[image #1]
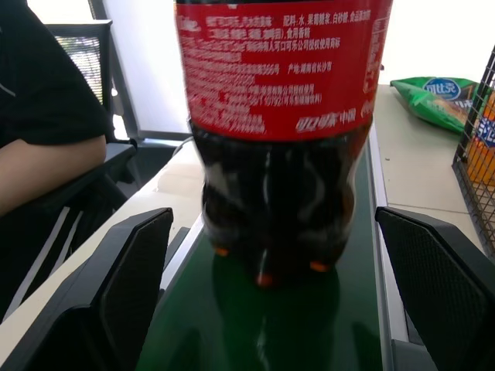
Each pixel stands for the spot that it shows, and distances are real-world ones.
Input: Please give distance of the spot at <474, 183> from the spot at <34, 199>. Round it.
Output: Somewhere around 56 centimeters.
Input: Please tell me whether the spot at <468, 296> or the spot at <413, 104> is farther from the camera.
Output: The spot at <413, 104> is farther.
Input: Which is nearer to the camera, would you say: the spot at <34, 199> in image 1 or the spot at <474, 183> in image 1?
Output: The spot at <474, 183> in image 1 is nearer the lens.
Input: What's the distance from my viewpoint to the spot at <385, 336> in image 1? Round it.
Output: About 10 centimeters.
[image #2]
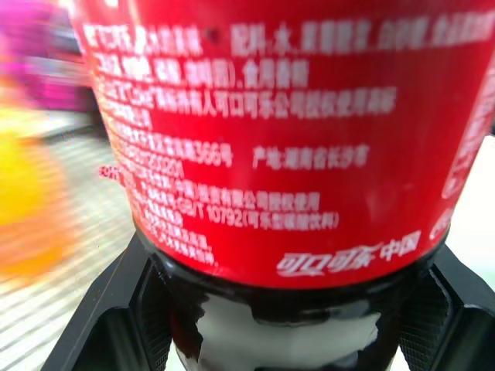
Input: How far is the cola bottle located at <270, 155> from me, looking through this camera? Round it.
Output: The camera is 4 centimeters from the cola bottle located at <270, 155>.
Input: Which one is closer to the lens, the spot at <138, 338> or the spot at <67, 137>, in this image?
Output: Going with the spot at <138, 338>.
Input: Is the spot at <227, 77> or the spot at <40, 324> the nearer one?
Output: That would be the spot at <227, 77>.
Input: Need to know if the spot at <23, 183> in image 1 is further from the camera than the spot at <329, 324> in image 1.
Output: Yes
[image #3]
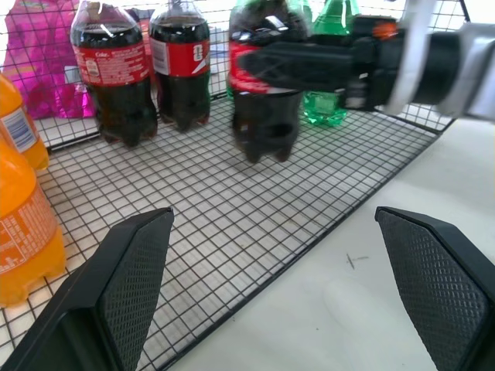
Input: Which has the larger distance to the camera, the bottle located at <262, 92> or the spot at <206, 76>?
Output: The spot at <206, 76> is farther.
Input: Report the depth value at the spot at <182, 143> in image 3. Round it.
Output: Around 34 centimeters.
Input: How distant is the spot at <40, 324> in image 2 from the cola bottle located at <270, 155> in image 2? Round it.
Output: Estimated: 23 centimeters.
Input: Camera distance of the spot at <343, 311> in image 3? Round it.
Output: Roughly 19 centimeters.
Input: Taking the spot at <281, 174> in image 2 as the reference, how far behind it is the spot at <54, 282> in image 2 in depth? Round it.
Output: Estimated 18 centimeters.
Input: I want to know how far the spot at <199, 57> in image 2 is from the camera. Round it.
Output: Somewhere near 4 centimeters.
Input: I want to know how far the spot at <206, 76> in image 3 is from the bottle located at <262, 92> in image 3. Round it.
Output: I get 14 centimeters.
